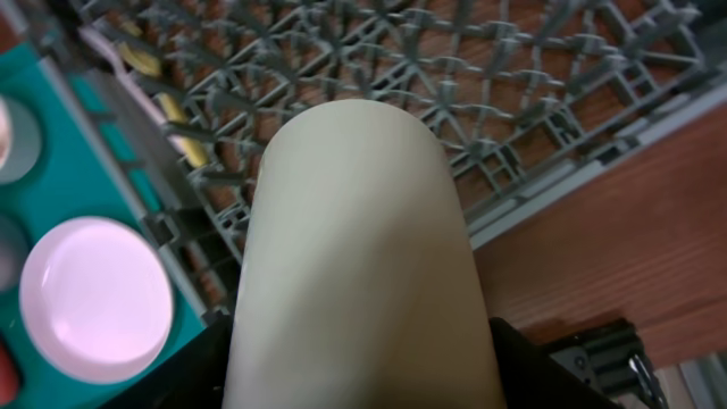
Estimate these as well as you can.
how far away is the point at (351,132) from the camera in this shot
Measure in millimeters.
approx. 100 millimeters

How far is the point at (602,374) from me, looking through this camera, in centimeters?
approx. 34.1 centimeters

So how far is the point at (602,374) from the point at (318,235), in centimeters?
approx. 38.3 centimeters

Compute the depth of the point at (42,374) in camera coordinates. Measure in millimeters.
approx. 443 millimeters

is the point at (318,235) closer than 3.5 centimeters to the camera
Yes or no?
no

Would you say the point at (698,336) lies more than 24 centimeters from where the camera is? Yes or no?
yes

